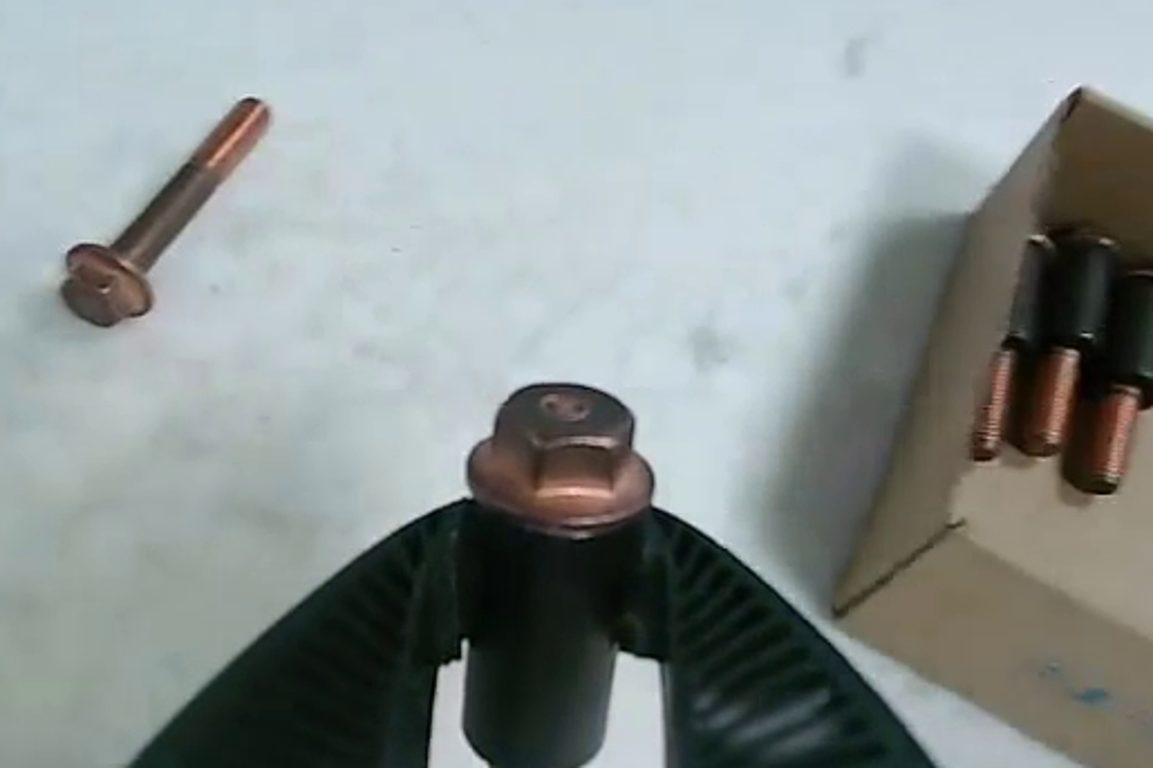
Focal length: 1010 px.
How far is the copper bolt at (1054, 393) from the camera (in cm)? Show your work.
Real size ≈ 2.9 cm
Opposite edges: (1041, 454), (1065, 347)
Apparent size = √((1065 - 1041)² + (454 - 347)²) = 110 px
Distance = focal length · real size / apparent size = 1010 · 2.9 / 110 = 26.6 cm
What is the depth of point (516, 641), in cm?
11.9
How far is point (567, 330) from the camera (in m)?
0.254
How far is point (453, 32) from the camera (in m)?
0.307
